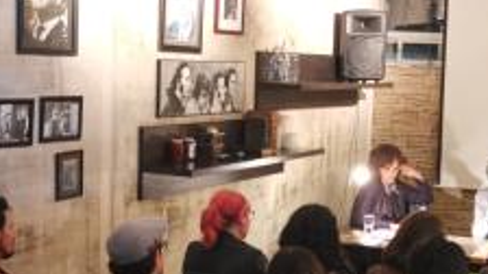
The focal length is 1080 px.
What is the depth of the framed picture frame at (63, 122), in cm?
514.1
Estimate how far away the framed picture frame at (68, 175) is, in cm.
524.6
